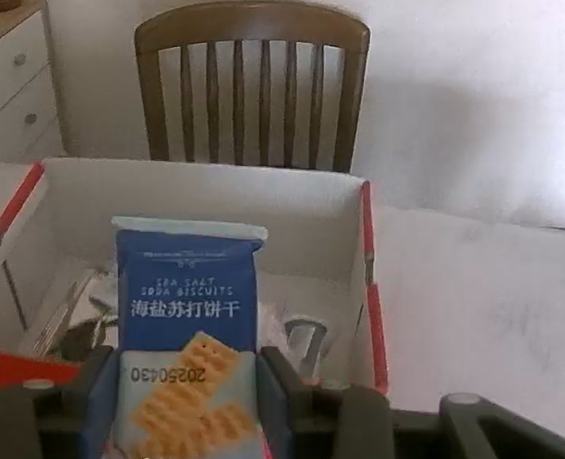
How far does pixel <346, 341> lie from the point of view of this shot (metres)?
Around 0.473 metres.
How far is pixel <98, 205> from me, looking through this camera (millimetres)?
I'd estimate 492 millimetres.
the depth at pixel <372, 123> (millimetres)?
Its depth is about 1265 millimetres.
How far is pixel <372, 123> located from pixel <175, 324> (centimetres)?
117.4 centimetres or so.
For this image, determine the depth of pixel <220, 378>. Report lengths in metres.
Its depth is about 0.134 metres.
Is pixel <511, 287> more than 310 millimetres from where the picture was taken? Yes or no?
Yes
